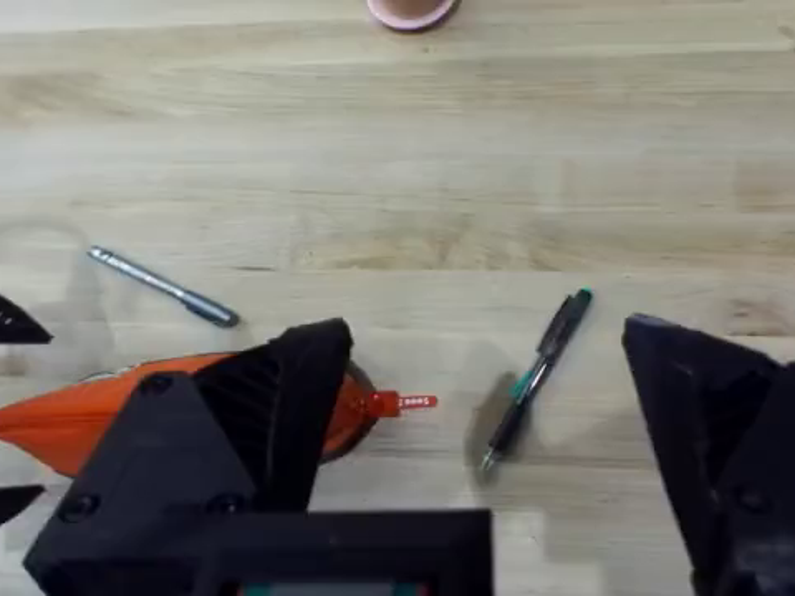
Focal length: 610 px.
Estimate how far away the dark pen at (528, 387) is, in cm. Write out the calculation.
Real span ≈ 14.0 cm
Endpoints: (484, 470), (581, 290)
Span in the image = √((581 - 484)² + (470 - 290)²) = 204 px
Depth = focal length · real span / span in the image = 610 · 14.0 / 204 = 41.9 cm
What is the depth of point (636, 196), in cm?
44.7
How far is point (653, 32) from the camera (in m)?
0.482
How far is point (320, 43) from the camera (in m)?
0.520
